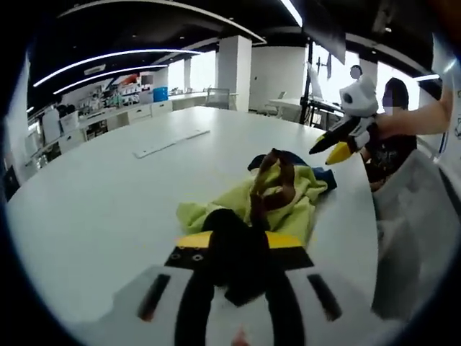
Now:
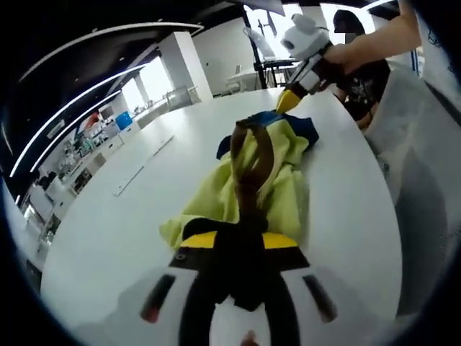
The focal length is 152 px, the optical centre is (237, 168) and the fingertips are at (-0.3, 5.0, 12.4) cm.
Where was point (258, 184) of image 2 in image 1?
[278, 205]
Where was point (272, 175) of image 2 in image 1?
[294, 201]
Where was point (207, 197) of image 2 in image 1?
[236, 198]
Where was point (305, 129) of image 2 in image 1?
[326, 176]
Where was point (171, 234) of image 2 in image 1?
[190, 215]
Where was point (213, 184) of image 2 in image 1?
[244, 190]
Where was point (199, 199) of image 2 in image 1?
[230, 196]
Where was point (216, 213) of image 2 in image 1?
[240, 212]
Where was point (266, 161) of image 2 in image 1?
[288, 190]
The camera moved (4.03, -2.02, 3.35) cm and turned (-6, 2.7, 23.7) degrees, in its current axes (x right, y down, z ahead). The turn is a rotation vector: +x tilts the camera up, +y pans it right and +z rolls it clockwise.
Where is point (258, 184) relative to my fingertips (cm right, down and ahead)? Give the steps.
Same point in image 1: (278, 205)
Lens distortion: too large to triangulate
Depth by eye ≈ 15.4 cm
Right of the camera = (x - centre x) * depth / focal length = (258 - 237) * 15.4 / 152 = 2.1 cm
Down from the camera = (y - centre y) * depth / focal length = (184 - 168) * 15.4 / 152 = 1.6 cm
From the fingertips = (right, down, depth) - fingertips = (2.1, 1.6, 15.4) - (-0.3, 5.0, 12.4) = (2.4, -3.4, 3.0) cm
If I closed now, would that point be between the fingertips? no
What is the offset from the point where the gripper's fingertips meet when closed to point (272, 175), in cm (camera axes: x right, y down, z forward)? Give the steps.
Same point in image 1: (294, 201)
Lens distortion: too large to triangulate
Depth by eye ≈ 16.5 cm
Right of the camera = (x - centre x) * depth / focal length = (272 - 237) * 16.5 / 152 = 3.8 cm
Down from the camera = (y - centre y) * depth / focal length = (175 - 168) * 16.5 / 152 = 0.8 cm
From the fingertips = (right, down, depth) - fingertips = (3.8, 0.8, 16.5) - (-0.3, 5.0, 12.4) = (4.1, -4.2, 4.1) cm
If I closed now, would that point be between the fingertips? no
